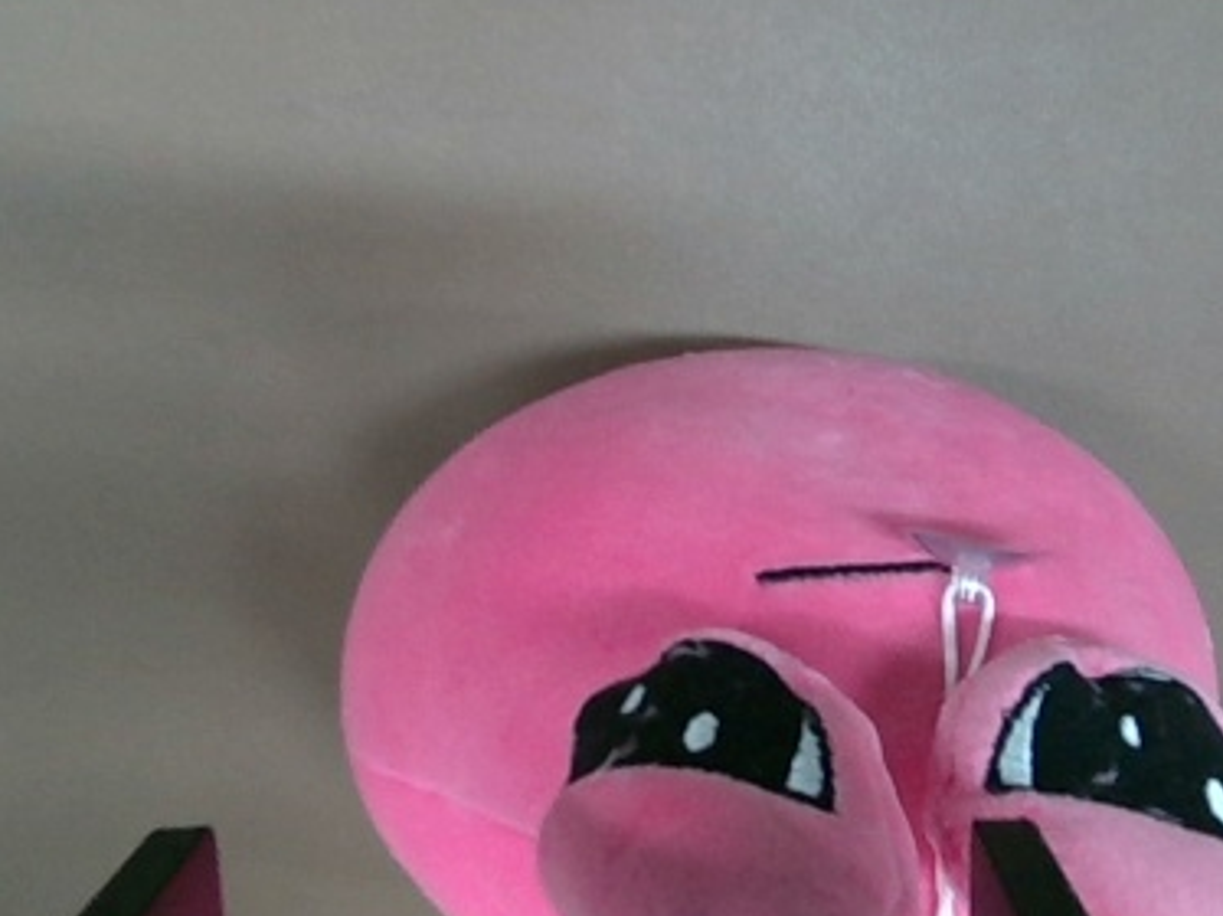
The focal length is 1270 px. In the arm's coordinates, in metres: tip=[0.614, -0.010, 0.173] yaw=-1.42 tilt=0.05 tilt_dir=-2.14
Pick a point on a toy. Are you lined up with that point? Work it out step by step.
Toy: at (734, 623)
Spot straight below the gripper: (600, 782)
Gap right in the picture ≈ 0.023 m
Gap up in the picture ≈ 0.009 m
Picture right, in the arm's axes = (cos(yaw), sin(yaw)) = (cos(-1.42), sin(-1.42)) = (0.150, -0.989)
Picture up, in the arm's axes = (-sin(yaw), cos(yaw)) = (0.989, 0.150)
Move = gap right × picture right + gap up × picture up = 0.023 × (0.150, -0.989) + 0.009 × (0.989, 0.150) = (0.012, -0.021) m
Goal = tip + move = (0.614, -0.010) + (0.012, -0.021) = (0.626, -0.031) m
Length of the move = √(0.012² + (-0.021)²) = 0.024 m
Lined up (within 0.02 m)? 0.024 ≥ 0.02, so no
